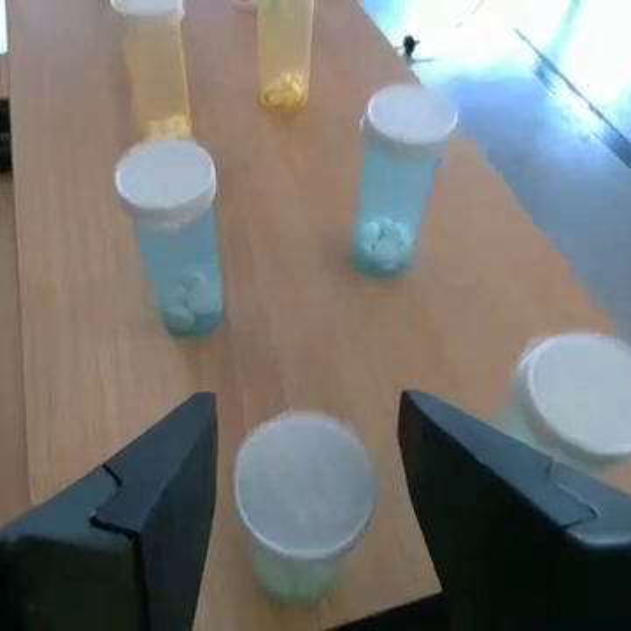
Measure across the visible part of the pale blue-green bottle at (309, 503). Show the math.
True span ~ 2.5 cm
Endpoints: (242, 524), (377, 482)
Span in pixels = sqrt((377 - 242)**2 + (524 - 482)**2) = 141 px
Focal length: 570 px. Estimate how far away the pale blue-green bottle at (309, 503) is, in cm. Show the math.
Distance from the camera = focal length * true span / span in pixels = 570 * 2.5 / 141 = 10.1 cm
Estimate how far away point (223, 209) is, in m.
0.224
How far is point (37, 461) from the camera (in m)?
0.166
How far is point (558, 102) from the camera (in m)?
1.869
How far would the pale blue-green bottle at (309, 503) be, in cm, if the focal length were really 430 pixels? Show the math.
Distance from the camera = focal length * true span / span in pixels = 430 * 2.5 / 141 = 7.6 cm
